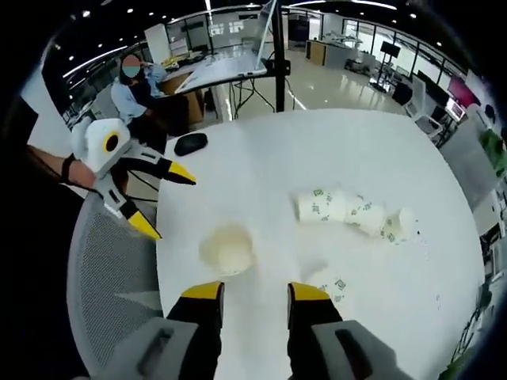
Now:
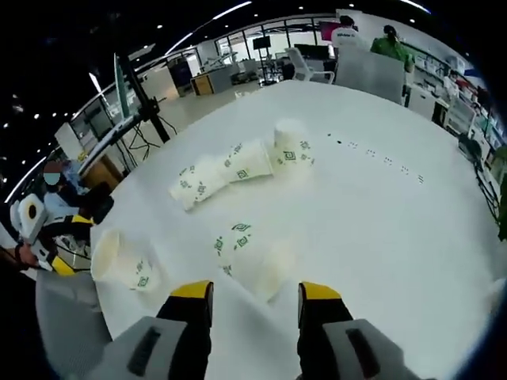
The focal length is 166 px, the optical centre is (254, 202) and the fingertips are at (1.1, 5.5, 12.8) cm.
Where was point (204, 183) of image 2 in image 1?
[330, 216]
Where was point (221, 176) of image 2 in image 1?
[344, 218]
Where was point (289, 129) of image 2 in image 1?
[405, 223]
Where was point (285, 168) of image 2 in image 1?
[381, 238]
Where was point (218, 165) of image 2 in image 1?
[347, 210]
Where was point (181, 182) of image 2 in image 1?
[314, 205]
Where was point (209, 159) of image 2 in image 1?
[345, 200]
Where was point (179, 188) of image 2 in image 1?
[308, 207]
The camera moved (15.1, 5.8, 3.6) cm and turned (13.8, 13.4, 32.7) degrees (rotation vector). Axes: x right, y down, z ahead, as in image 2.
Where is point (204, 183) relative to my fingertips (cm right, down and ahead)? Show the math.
Same point in image 1: (330, 216)
Lens distortion: too large to triangulate
Depth ≈ 23.7 cm
Right of the camera ≈ -7.4 cm
Down from the camera ≈ -2.9 cm
Offset = (right, down, depth) − fingertips = (-7.4, -2.9, 23.7) − (1.1, 5.5, 12.8) = (-8.5, -8.4, 10.9) cm
Would closing now pinch that exact spot? no
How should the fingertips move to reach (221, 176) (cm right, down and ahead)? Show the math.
Same point in image 1: (344, 218)
Lens distortion: too large to triangulate
Depth ≈ 24.4 cm
Right of the camera ≈ -5.0 cm
Down from the camera ≈ -4.0 cm
Offset = (right, down, depth) − fingertips = (-5.0, -4.0, 24.4) − (1.1, 5.5, 12.8) = (-6.1, -9.5, 11.6) cm
Would closing now pinch that exact spot? no
